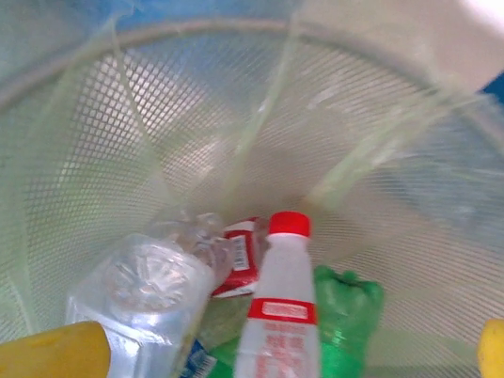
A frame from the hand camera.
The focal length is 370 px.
In this photo, is the green bottle seen at 349,326 on the right or the left side of the gripper? Return JSON.
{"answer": "right"}
Is the straight-line distance from the robot's fingertips to the white red-capped bottle seen at 284,316 more than 32 cm? Return JSON.
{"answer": false}
